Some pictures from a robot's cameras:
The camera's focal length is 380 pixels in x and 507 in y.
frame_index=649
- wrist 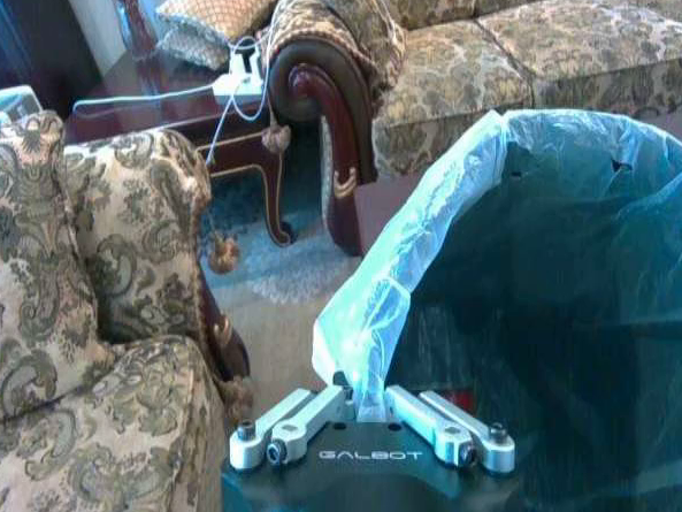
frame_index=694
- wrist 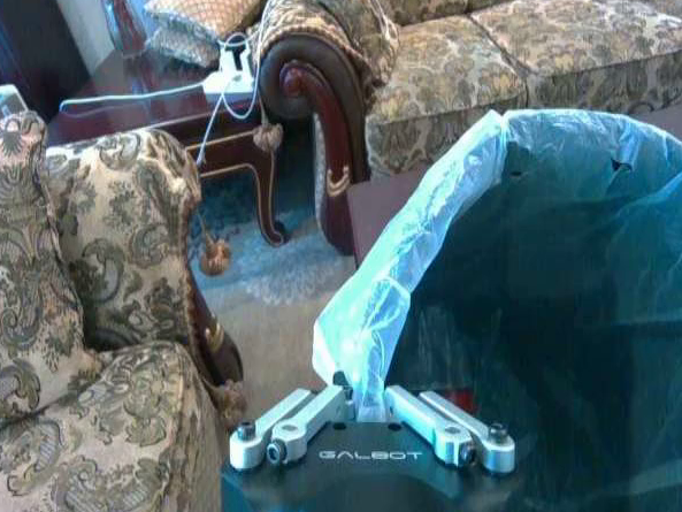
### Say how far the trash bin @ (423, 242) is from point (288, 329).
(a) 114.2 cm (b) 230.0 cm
a

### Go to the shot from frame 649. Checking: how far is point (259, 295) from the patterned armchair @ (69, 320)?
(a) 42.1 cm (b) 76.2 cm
b

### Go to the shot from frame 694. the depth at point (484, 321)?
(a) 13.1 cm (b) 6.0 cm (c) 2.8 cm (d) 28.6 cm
d

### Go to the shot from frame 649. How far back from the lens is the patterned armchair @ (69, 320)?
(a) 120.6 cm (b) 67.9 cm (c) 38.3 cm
b

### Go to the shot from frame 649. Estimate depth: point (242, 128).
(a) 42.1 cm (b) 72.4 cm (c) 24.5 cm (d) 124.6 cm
d

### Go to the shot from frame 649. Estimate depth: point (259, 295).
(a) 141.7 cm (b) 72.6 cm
a

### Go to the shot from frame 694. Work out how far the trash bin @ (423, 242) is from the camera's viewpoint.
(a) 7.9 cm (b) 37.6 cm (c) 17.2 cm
c

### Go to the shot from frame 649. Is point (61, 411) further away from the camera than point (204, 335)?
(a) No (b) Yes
a

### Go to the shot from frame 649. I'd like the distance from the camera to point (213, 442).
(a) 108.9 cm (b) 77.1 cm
b

